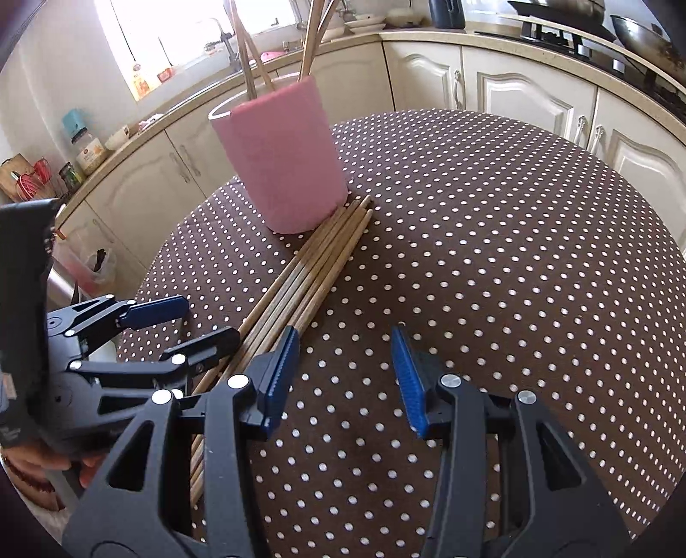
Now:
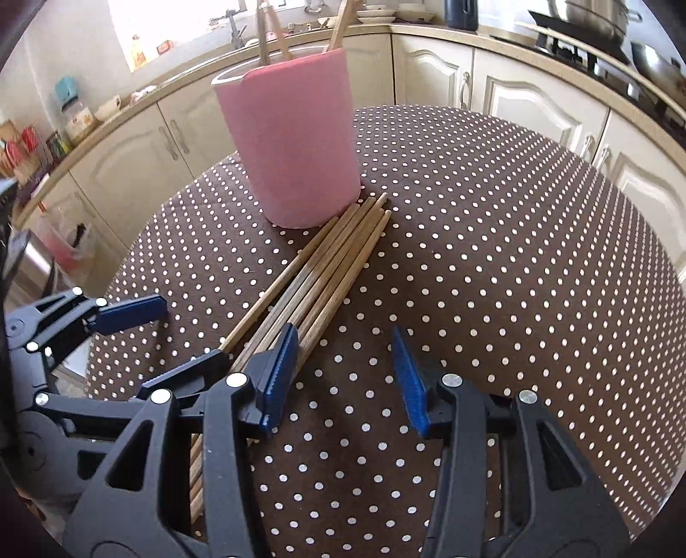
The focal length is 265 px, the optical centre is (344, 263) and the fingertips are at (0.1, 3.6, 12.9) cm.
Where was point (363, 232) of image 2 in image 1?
[347, 231]
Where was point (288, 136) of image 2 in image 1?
[277, 156]
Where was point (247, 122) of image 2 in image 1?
[241, 148]
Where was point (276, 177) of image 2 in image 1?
[271, 191]
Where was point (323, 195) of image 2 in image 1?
[312, 203]
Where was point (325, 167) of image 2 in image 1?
[308, 178]
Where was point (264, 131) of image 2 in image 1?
[257, 154]
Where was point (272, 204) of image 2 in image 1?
[269, 214]
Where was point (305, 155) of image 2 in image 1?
[290, 170]
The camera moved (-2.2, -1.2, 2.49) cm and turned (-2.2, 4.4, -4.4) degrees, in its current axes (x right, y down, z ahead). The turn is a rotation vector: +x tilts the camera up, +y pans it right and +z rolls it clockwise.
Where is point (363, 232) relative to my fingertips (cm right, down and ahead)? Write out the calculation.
Match in image 1: (347, 231)
Lens distortion: small
Corrected for the turn = (347, 231) rotated by (2.2, -4.4, 4.4) degrees = (329, 220)
Shift in x = 329 - 363 = -34 px
Pixels from centre = 329 - 344 = -15 px
Depth = (focal length · move right - pixels from centre · move ahead) / shift = (265 · (-2.2) - (-15) · 2.49) / (-34) = (-583 - (-37.35)) / (-34) = -545.65 / (-34) = 16.0 cm
Right of the camera = (x - centre x) · depth / focal length = (363 - 344) · 16.0 / 265 = 1.1 cm
Down from the camera = (y - centre y) · depth / focal length = (232 - 263) · 16.0 / 265 = -1.9 cm
Offset = (right, down, depth) - fingertips = (1.1, -1.9, 16.0) - (0.1, 3.6, 12.9) = (1.0, -5.5, 3.1) cm
Would the fingertips close on that exact spot? no
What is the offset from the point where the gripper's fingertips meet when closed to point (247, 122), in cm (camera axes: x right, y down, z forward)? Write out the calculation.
Match in image 1: (241, 148)
Lens distortion: noticeable, but triangulation still works here
Corrected for the turn = (241, 148) rotated by (2.2, -4.4, 4.4) degrees = (225, 123)
Shift in x = 225 - 247 = -22 px
Pixels from centre = 225 - 344 = -119 px
Depth = (focal length · move right - pixels from centre · move ahead) / shift = (265 · (-2.2) - (-119) · 2.49) / (-22) = (-583 - (-296.31)) / (-22) = -286.69 / (-22) = 13.0 cm
Right of the camera ≈ -5.7 cm
Down from the camera ≈ -8.2 cm
Offset = (right, down, depth) - fingertips = (-5.7, -8.2, 13.0) - (0.1, 3.6, 12.9) = (-5.8, -11.8, 0.1) cm
Would the fingertips close on that exact spot? no
